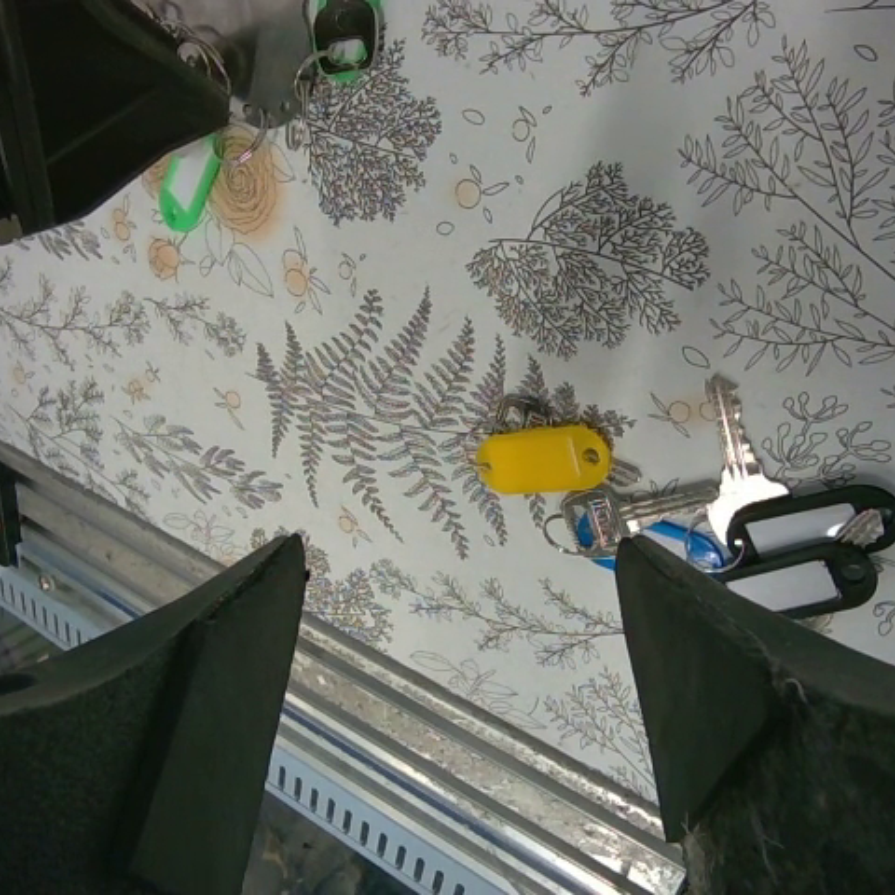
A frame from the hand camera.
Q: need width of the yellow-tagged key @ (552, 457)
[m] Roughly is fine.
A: The yellow-tagged key @ (552, 457): about 0.02 m.
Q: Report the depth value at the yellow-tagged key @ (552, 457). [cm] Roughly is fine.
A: That's 24 cm.
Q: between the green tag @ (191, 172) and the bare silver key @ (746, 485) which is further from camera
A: The green tag is more distant.
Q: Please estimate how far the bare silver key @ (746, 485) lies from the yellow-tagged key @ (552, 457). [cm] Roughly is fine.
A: About 6 cm.
